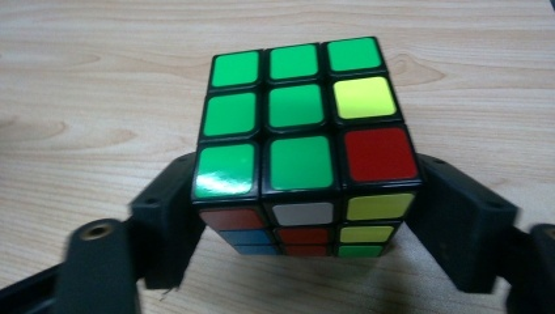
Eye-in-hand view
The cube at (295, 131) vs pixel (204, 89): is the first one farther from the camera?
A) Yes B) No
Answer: B)
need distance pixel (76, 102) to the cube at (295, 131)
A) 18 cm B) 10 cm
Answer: A)
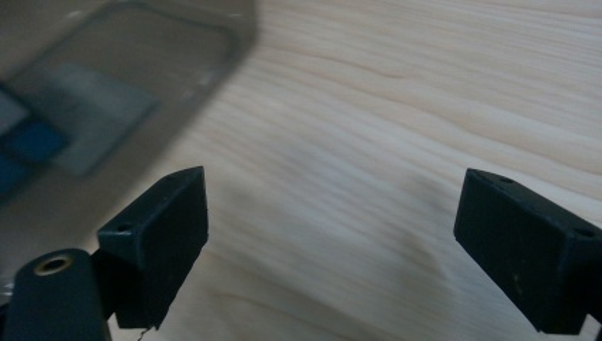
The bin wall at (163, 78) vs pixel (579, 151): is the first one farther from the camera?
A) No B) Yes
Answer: B)
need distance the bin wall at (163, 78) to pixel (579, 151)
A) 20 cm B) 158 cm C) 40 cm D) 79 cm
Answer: A)
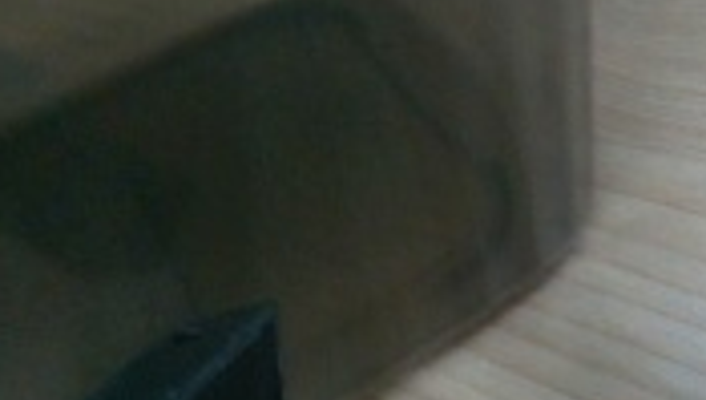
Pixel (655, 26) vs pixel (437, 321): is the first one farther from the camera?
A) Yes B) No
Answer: A)
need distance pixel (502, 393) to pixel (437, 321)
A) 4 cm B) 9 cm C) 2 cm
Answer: C)
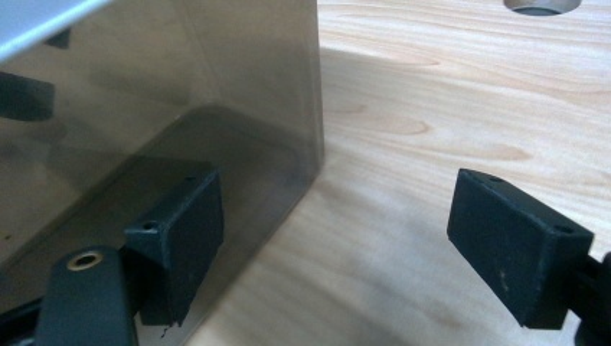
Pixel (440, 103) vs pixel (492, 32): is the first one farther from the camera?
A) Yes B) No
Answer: B)
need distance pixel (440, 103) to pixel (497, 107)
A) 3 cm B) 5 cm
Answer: A)
